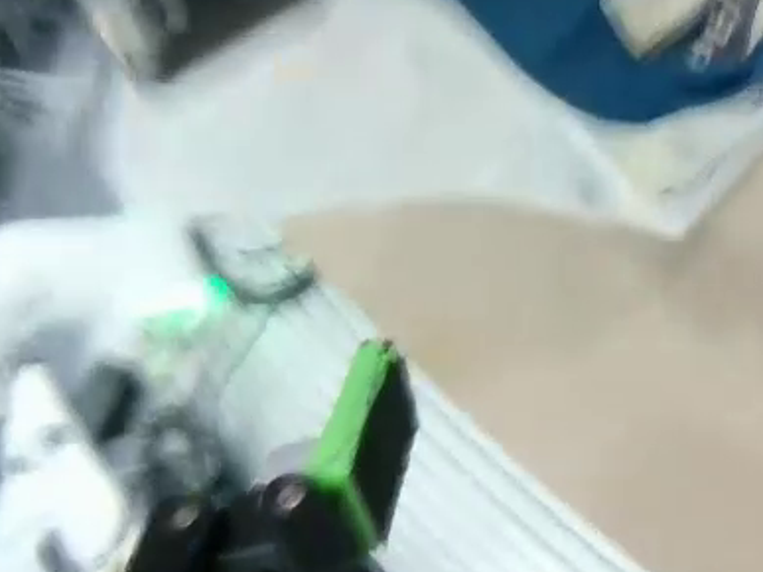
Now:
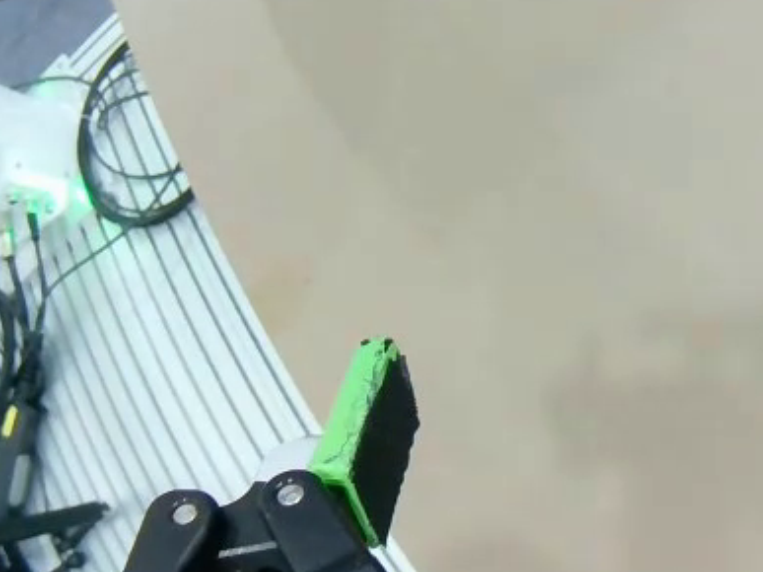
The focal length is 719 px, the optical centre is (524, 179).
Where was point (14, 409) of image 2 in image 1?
hidden
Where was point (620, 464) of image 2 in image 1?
out of view
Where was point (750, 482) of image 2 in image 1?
out of view
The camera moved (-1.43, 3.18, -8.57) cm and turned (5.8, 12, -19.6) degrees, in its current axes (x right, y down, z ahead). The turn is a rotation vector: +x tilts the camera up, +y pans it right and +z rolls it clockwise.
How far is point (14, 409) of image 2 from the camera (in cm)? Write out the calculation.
Match in image 1: hidden, so can't triangulate
Depth by eye ≈ 80.7 cm
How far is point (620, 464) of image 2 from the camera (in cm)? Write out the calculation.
Match in image 1: out of view, so can't triangulate
Depth by eye ≈ 45.1 cm
